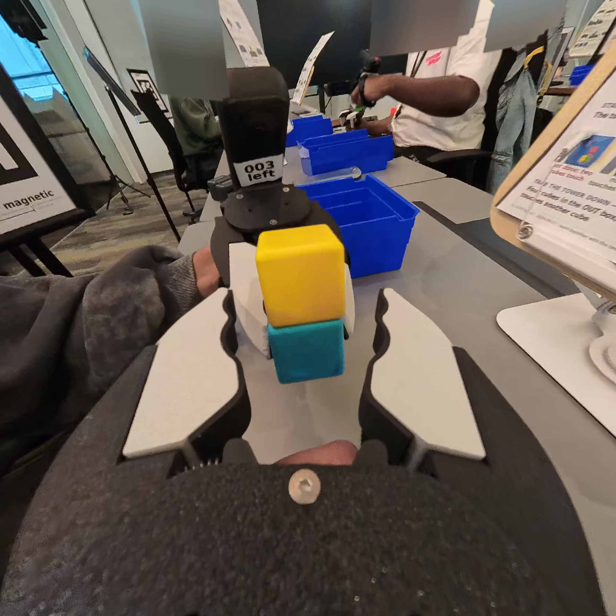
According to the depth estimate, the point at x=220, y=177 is 33 in from the camera.
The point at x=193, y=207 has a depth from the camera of 118 in.
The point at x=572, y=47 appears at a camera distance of 85 in.
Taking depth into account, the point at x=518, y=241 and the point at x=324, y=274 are 10 in apart.
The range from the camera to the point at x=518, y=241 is 10 in.
